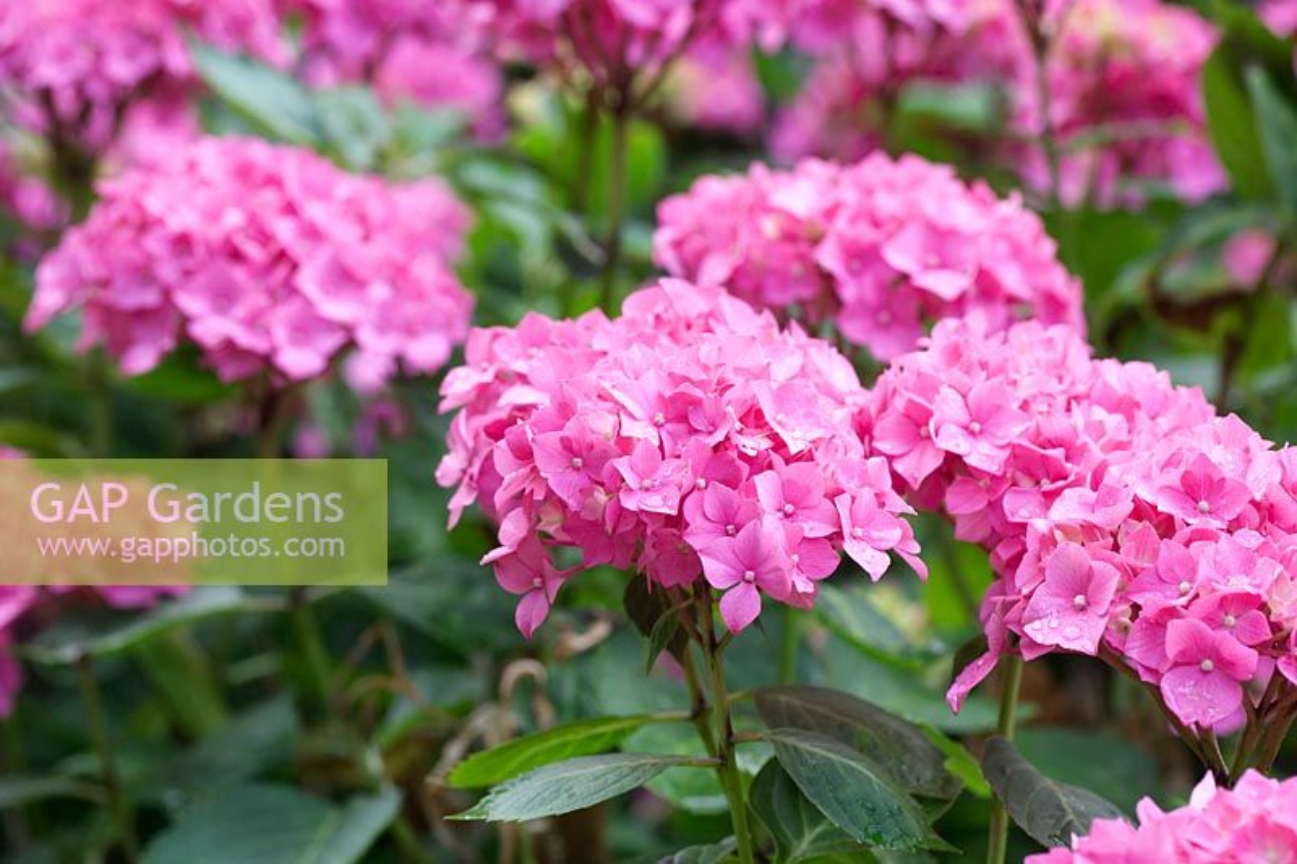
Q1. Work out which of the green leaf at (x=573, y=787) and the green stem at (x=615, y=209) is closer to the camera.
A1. green leaf

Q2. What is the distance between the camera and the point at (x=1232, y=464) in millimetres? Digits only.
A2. 787

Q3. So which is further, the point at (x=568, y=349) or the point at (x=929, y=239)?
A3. point at (x=929, y=239)

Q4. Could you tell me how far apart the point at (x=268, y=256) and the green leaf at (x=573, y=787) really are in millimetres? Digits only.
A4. 335

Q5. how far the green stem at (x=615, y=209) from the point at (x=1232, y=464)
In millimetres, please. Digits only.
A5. 453

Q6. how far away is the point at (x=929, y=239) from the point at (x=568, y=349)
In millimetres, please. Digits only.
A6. 205

